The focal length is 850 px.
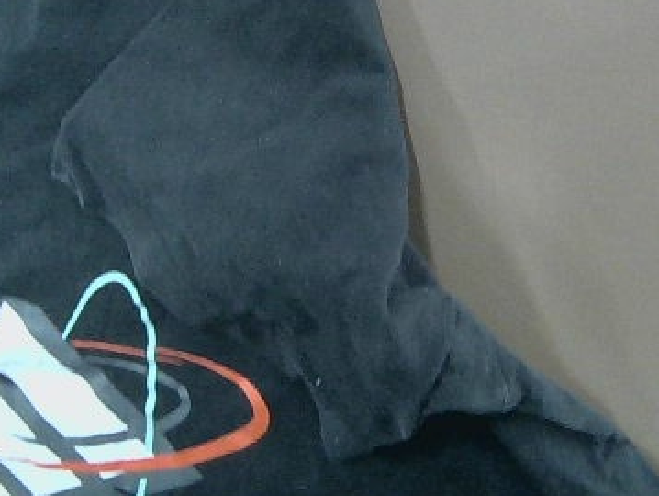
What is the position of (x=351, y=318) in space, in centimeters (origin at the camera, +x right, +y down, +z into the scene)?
(0.8, 2.7, 32.4)

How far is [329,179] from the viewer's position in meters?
0.322

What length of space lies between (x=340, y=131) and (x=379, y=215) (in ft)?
0.114

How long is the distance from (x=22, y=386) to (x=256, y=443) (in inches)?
5.11

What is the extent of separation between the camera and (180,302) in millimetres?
365

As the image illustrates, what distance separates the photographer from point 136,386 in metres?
0.395

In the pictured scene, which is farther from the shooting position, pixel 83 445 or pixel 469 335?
pixel 83 445

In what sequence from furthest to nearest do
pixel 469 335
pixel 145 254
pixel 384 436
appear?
pixel 145 254, pixel 384 436, pixel 469 335

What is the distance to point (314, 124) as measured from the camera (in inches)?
12.58

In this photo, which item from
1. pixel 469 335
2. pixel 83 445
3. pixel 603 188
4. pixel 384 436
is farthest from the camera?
pixel 83 445

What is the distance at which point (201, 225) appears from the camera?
35.4cm

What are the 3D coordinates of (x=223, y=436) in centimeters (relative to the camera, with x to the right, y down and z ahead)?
(-4.7, 8.3, 38.0)

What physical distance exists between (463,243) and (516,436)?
0.078 metres

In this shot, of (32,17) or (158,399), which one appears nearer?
(32,17)

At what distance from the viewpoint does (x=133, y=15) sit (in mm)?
340

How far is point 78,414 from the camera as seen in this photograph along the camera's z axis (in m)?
0.415

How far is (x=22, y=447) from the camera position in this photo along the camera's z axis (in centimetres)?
43.8

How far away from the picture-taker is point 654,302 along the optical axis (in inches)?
11.55

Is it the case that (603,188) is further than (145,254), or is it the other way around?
(145,254)

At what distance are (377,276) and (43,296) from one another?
0.576ft

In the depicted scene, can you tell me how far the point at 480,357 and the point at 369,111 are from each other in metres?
0.100

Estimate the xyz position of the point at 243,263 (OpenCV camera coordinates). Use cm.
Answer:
(-3.5, 0.6, 34.6)

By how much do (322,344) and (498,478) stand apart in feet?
0.288
